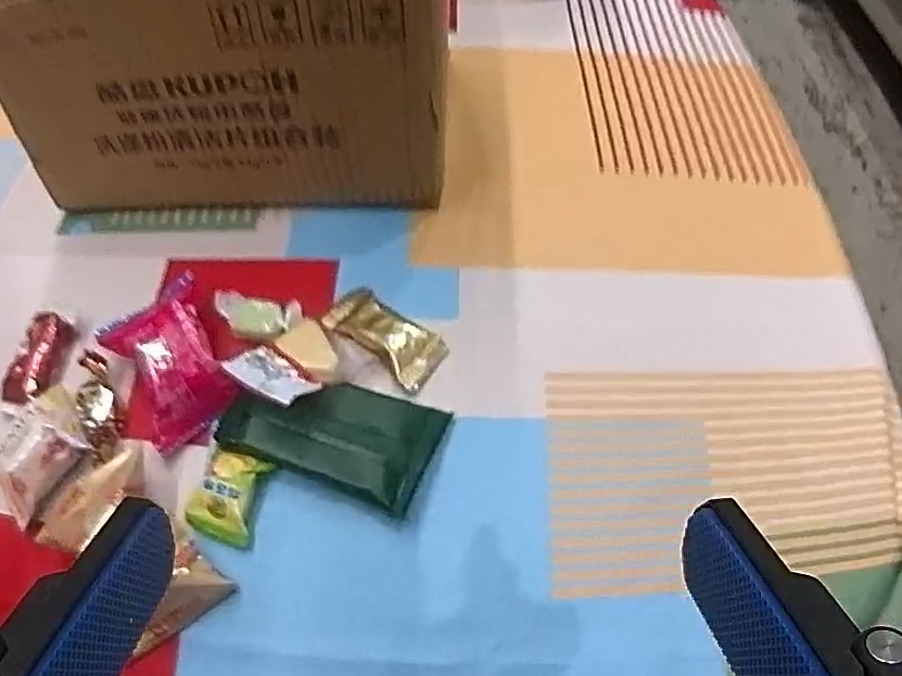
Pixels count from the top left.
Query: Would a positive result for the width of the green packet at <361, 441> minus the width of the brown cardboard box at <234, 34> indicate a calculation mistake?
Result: Yes
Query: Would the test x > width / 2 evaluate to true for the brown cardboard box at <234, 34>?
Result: No
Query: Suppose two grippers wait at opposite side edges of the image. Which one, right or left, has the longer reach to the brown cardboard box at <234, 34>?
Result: Right
